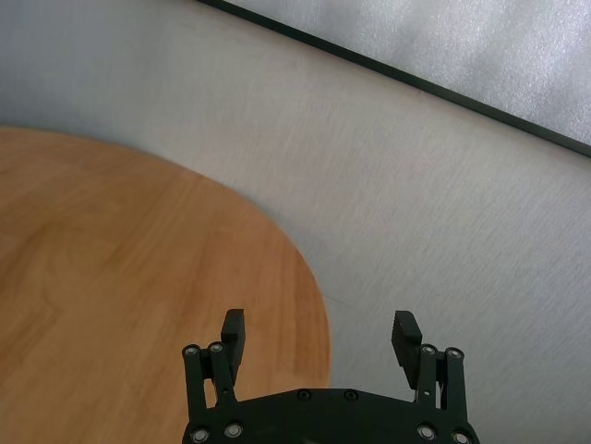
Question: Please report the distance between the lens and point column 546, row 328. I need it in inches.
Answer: Roughly 21.5 inches.

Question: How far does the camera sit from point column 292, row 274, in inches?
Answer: Roughly 17.4 inches.

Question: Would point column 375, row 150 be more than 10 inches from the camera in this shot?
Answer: Yes.

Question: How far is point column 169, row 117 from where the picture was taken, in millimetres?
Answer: Roughly 570 millimetres.

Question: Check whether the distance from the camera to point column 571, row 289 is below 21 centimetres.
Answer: No.

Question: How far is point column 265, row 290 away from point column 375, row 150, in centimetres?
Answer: Roughly 25.2 centimetres.

